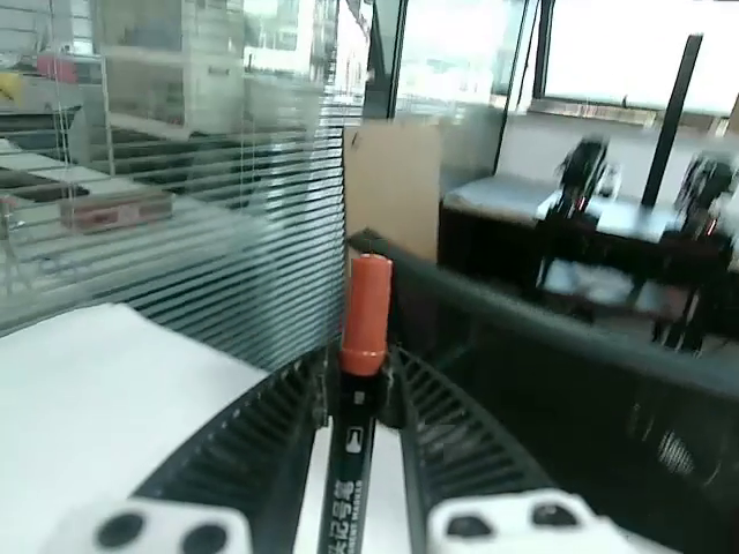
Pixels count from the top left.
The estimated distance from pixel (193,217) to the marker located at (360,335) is 84.5 centimeters.
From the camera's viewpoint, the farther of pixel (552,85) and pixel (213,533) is pixel (552,85).
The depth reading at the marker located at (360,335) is 13.6 centimeters.
